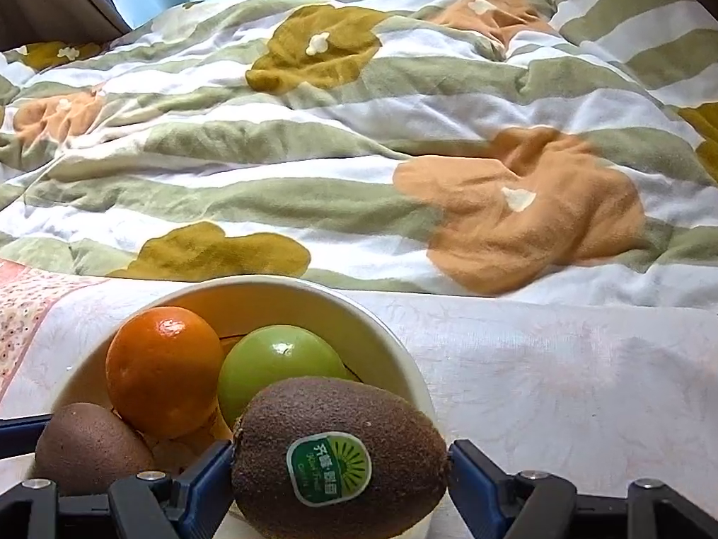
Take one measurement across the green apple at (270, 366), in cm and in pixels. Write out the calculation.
True span ≈ 5.1 cm
Edge pixels: (218, 388), (327, 343)
Apparent span = √((327 - 218)² + (388 - 343)²) = 118 px
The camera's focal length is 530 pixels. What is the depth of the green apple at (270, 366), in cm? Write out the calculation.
Depth = focal length × true span / apparent span = 530 × 5.1 / 118 = 22.9 cm
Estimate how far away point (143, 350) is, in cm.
22.4
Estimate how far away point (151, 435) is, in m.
0.24
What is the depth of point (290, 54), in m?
0.82
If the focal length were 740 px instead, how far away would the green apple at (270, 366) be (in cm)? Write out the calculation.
Depth = focal length × true span / apparent span = 740 × 5.1 / 118 = 32.0 cm
